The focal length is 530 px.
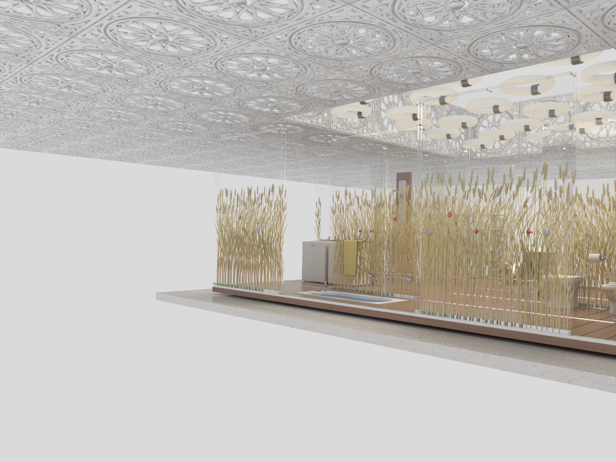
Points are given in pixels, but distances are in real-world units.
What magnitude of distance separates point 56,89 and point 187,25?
10.4ft

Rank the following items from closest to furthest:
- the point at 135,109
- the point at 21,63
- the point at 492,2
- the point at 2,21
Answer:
the point at 492,2 → the point at 2,21 → the point at 21,63 → the point at 135,109

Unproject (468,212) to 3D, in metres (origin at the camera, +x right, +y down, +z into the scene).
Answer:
(1.82, -0.21, 6.03)

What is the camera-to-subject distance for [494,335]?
19.9 feet

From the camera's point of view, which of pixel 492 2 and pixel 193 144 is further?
pixel 193 144

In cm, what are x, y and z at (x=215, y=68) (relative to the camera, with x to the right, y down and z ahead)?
(-105, -183, 602)

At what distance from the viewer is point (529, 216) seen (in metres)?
5.54

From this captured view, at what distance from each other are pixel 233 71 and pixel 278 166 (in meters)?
2.37

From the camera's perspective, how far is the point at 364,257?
869cm

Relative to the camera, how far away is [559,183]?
5.33m

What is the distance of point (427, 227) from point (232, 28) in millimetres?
3193

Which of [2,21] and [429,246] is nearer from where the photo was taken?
[2,21]

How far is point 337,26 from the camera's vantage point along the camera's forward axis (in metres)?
4.71

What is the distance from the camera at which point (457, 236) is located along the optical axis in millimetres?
6127

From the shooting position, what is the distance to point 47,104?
26.0 ft

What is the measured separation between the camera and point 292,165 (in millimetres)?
14510

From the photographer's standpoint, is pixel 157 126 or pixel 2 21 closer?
pixel 2 21

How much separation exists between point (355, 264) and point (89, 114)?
4918 millimetres

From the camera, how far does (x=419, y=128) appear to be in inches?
257

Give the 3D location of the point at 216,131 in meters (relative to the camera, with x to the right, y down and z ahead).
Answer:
(-1.68, -1.82, 9.75)

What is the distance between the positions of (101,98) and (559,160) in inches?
233

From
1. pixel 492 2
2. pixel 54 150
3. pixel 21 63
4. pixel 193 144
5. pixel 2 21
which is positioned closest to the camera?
pixel 492 2

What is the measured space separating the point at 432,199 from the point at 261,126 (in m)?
3.89
